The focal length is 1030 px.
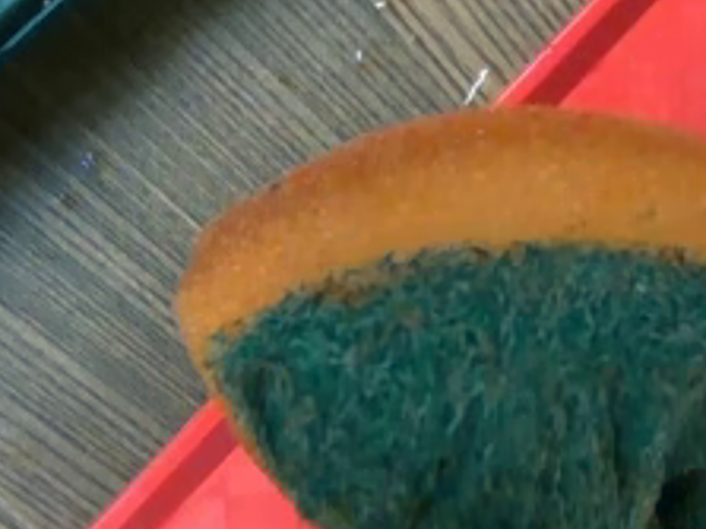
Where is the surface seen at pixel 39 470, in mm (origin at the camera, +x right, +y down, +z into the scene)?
(-59, 39, 212)

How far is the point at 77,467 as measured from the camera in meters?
0.21

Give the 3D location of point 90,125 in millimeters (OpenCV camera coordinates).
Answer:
(-48, -26, 202)

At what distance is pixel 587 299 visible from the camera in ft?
0.24

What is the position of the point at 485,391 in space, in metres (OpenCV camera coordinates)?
(0.010, 0.009, 0.073)

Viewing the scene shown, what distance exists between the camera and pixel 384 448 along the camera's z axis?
0.249 ft

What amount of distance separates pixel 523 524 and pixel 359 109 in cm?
14.5

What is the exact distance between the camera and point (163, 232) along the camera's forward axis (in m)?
0.21

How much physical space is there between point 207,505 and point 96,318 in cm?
4.3

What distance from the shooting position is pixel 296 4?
20.3cm

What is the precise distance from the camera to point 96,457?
0.21 metres

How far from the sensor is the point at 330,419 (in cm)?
7.7

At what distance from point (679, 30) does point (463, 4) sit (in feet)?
0.15

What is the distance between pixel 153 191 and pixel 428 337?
14.1 cm

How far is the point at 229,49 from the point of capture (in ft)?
0.67

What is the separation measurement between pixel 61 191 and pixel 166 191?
0.061 feet

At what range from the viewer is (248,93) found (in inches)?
8.07
